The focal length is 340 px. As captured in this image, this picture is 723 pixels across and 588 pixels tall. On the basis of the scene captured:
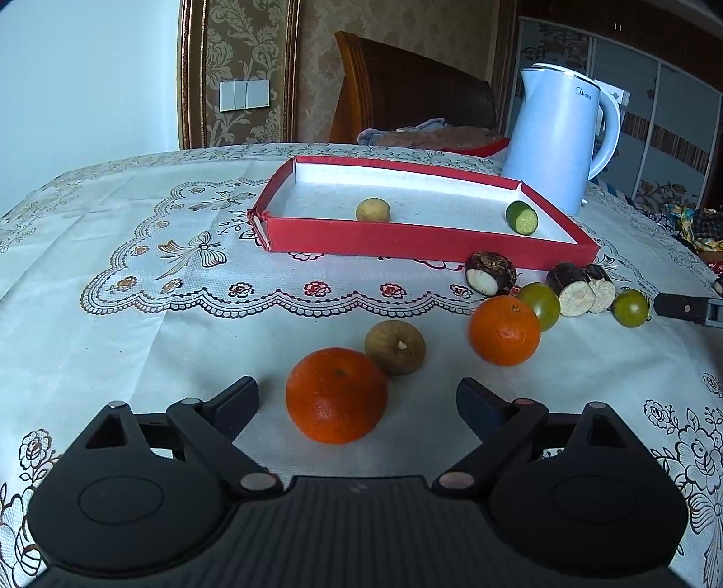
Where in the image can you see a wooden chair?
(406, 90)

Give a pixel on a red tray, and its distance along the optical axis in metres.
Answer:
(424, 242), 0.261 metres

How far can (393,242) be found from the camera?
260 mm

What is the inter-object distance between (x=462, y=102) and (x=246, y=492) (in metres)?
2.290

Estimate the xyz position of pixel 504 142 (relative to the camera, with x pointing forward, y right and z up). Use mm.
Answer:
(1715, 864, 935)

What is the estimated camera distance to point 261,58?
0.799m

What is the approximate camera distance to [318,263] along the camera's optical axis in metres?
0.258

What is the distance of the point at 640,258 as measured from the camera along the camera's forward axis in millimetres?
360

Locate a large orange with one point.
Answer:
(337, 394)

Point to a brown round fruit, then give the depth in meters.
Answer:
[396, 347], 0.167 meters

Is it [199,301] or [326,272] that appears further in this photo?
[326,272]

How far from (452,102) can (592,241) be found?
1834 mm

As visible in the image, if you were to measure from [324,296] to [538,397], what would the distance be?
0.492 feet

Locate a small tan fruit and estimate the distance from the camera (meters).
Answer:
[373, 209], 0.302 meters

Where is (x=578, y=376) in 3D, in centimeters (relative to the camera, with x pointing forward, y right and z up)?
(18.1, 14.2, -4.9)

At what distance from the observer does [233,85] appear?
0.778 meters

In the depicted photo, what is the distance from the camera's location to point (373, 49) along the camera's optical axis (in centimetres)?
110.3

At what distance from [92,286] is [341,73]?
4.231 ft

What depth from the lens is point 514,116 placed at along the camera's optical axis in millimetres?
3012

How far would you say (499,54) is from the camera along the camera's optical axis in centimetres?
214.6

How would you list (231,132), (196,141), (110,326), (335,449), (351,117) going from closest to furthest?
(335,449) < (110,326) < (196,141) < (231,132) < (351,117)

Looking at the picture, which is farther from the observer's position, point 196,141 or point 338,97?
point 338,97
